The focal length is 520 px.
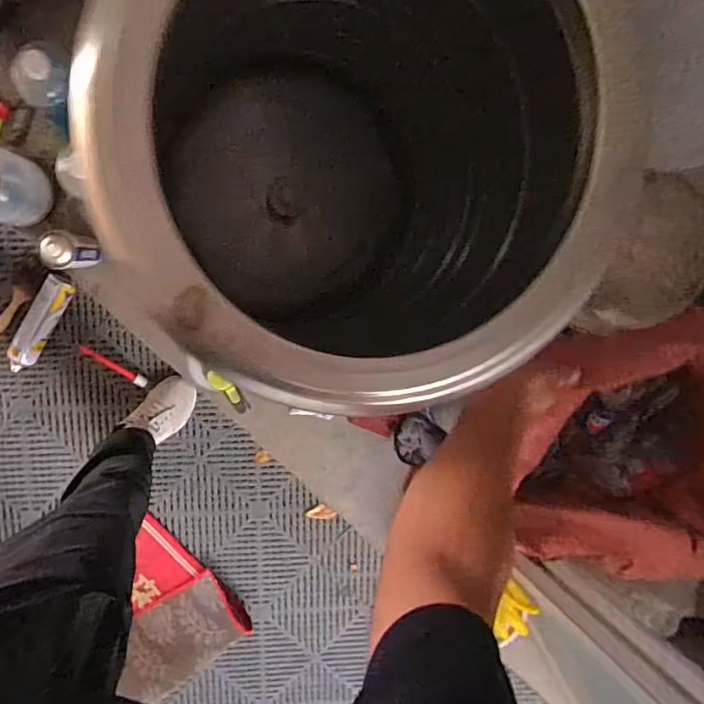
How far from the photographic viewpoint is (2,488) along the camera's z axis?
1.115 meters

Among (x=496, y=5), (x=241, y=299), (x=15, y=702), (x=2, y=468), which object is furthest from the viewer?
(x=2, y=468)

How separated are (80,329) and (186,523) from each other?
0.536 m

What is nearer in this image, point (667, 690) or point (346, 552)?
point (667, 690)

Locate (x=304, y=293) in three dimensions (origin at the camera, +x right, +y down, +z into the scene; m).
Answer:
(-0.102, -0.114, 1.005)

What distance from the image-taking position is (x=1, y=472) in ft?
3.648

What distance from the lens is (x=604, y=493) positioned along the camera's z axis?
1.187 m

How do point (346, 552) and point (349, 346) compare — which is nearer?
point (349, 346)

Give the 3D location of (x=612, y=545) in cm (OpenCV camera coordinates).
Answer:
(48.0, 37.1, 111.1)

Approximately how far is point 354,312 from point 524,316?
53.0cm

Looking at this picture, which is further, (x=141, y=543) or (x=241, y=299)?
(x=141, y=543)

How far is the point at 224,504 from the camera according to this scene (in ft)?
4.107

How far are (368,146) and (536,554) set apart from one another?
816 millimetres

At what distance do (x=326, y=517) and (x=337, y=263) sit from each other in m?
0.662

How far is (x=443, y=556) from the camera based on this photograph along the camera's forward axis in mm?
446

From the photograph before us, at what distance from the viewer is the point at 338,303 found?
1008 millimetres

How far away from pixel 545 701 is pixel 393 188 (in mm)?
1399

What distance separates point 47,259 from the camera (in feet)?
2.600

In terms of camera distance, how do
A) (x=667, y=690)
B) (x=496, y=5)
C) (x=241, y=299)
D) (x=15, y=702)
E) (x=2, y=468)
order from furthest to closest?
(x=2, y=468) > (x=241, y=299) > (x=667, y=690) > (x=496, y=5) > (x=15, y=702)

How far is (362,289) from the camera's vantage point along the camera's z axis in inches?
38.65

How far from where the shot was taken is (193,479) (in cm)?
122.4

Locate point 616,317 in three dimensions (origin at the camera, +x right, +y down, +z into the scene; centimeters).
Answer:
(30.4, -4.2, 69.2)

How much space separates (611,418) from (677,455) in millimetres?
152
